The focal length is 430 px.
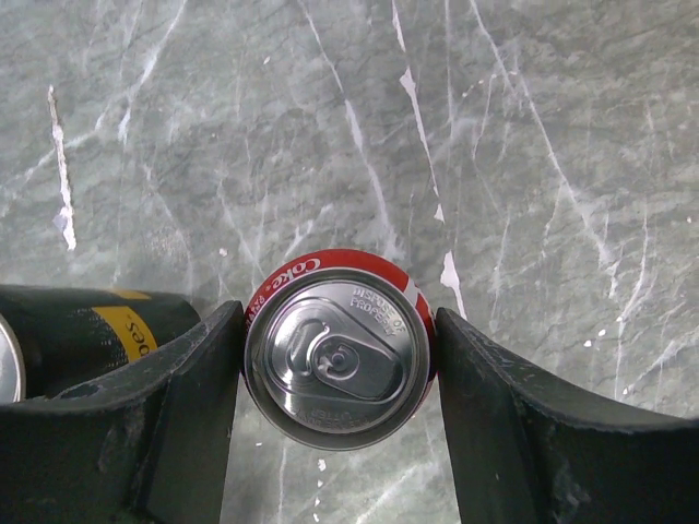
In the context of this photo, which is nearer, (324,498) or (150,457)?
(150,457)

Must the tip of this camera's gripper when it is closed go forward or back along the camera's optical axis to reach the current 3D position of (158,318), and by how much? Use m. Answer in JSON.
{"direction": "forward", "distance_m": 0.048}

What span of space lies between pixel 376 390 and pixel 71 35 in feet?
0.970

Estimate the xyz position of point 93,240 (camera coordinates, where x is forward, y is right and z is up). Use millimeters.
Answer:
(260, -156, 15)

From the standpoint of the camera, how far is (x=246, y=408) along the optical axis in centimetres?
25.3

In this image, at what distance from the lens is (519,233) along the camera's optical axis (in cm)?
25.6

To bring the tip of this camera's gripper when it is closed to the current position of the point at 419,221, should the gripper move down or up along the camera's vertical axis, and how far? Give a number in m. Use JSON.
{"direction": "up", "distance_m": 0.045}

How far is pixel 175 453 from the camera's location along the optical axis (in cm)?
8.2

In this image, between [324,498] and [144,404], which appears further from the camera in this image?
[324,498]

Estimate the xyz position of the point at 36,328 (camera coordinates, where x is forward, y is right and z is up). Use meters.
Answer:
(0.123, -0.091, -0.018)

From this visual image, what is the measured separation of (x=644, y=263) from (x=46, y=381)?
298mm

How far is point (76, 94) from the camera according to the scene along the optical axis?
0.871 ft

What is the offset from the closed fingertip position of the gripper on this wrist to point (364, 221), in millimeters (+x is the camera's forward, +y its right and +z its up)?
(109, 8, 45)

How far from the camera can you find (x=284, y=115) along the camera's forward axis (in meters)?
0.263

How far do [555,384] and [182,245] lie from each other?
8.95 inches

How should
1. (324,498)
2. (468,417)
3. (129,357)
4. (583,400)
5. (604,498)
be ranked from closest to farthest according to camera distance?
1. (604,498)
2. (583,400)
3. (468,417)
4. (129,357)
5. (324,498)

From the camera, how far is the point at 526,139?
25.9 centimetres

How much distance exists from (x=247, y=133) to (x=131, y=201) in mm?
82

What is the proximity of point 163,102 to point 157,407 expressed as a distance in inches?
9.53

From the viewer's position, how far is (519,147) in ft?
0.850

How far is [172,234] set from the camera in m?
0.260

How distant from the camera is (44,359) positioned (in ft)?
0.395

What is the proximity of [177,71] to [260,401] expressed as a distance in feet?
0.748

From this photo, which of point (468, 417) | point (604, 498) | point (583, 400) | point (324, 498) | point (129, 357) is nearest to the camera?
point (604, 498)

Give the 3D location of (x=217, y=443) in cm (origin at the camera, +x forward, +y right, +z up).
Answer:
(10.9, -3.4, -4.6)

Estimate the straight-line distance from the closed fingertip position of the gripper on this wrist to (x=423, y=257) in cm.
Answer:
11.8
